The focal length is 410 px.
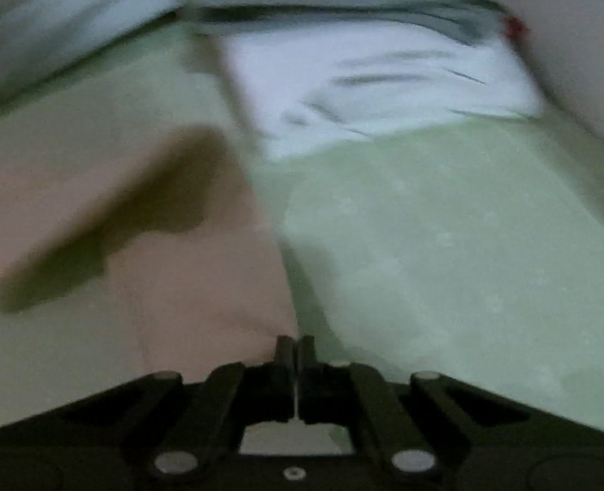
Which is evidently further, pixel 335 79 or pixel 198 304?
pixel 335 79

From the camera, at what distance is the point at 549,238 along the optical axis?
21.6 centimetres

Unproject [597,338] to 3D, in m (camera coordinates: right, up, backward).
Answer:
(0.160, -0.050, -0.174)

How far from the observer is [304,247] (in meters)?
0.218

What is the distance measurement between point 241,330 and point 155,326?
0.043m

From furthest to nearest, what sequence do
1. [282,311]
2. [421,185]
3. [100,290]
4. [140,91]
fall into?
[140,91], [421,185], [100,290], [282,311]

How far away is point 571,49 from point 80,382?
0.427 meters

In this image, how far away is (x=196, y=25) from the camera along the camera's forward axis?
0.711ft

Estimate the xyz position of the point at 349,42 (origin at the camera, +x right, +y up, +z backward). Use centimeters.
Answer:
(2.8, 12.1, -22.1)

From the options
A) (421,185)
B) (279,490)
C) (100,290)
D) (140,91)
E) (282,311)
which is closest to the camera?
(279,490)

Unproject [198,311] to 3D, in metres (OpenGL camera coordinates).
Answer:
(-0.044, -0.028, -0.168)

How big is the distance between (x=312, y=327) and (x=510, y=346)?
9.9 cm

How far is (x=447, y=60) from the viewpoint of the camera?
0.248m

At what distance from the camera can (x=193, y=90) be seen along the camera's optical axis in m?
0.327

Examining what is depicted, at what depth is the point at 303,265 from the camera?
21.1 centimetres

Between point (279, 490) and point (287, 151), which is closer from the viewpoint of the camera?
point (279, 490)

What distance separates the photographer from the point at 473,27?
0.778ft

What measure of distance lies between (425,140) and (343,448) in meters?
0.214

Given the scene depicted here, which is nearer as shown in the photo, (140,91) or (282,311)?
(282,311)

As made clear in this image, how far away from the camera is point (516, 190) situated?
9.50 inches

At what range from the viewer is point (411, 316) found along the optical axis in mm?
191

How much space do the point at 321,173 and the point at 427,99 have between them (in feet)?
0.310
